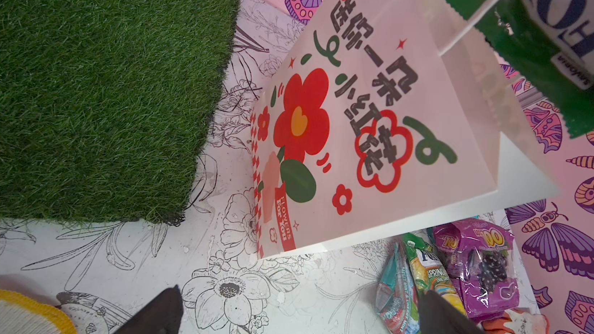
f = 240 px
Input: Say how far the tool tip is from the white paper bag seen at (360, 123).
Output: Approximately 4.6 inches.
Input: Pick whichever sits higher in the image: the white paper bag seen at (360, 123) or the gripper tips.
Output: In the image, the white paper bag seen at (360, 123) appears higher than the gripper tips.
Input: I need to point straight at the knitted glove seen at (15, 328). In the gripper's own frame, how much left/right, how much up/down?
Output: The alignment correction needed for the knitted glove seen at (15, 328) in the end effector's frame is 8.6 inches to the left and 4.0 inches down.
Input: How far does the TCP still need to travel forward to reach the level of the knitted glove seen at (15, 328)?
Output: The knitted glove seen at (15, 328) is 2.0 inches ahead.
